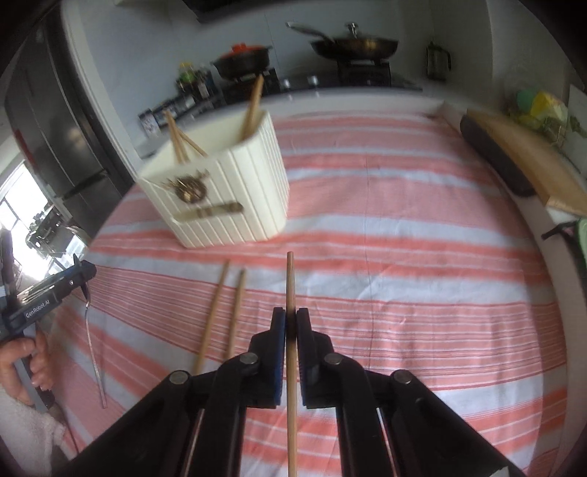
Question: Give the depth of the single wooden chopstick at [290, 289] relative to the camera.
Answer: 0.129 metres

Question: Give the depth of the surface at [345, 196] relative to the camera.
Answer: 0.290 metres

Question: Give the depth of the surface at [250, 81] relative to the camera.
Answer: 0.700 metres

Question: Give the depth of the surface at [279, 287] relative to the camera.
Answer: 0.225 metres

Question: Give the depth of the surface at [222, 159] relative to the camera.
Answer: 0.189 metres

Question: Give the depth of the surface at [116, 335] relative to the camera.
Answer: 0.216 metres

Question: Work out how far the surface at [339, 322] is from the camera's viewpoint.
Answer: 0.189 metres

Question: What's the as-the-crow-flies distance from the single wooden chopstick at [290, 289] to the surface at [435, 417]?
Answer: 0.102 metres

